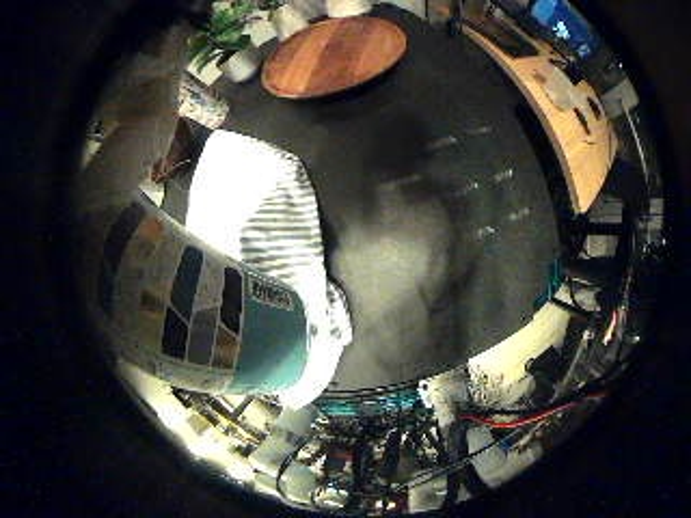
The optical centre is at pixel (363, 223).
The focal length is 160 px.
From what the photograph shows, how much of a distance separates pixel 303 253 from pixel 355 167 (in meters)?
0.135

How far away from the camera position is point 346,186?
22.2 centimetres

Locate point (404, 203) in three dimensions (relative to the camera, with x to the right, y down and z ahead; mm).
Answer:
(50, -20, 213)

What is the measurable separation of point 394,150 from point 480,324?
0.992 feet

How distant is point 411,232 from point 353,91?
0.243m

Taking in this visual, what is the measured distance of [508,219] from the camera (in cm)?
19.4

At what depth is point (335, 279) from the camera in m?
0.221

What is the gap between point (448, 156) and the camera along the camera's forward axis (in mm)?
207

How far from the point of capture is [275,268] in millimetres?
173

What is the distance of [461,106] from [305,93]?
241mm

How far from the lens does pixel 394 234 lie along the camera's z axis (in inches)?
8.40

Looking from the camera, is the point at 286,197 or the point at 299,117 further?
the point at 299,117

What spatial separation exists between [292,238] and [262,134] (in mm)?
212

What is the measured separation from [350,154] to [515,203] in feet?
0.858

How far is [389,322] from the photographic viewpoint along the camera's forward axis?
0.692ft

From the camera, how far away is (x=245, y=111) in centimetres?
25.1

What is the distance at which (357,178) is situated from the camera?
8.68 inches

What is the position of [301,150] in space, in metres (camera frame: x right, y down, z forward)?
(-0.103, -0.108, 0.231)

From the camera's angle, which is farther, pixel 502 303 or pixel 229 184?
pixel 229 184

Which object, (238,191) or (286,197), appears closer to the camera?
(286,197)

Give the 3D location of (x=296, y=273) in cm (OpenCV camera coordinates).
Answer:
(-8.8, 6.7, 18.6)
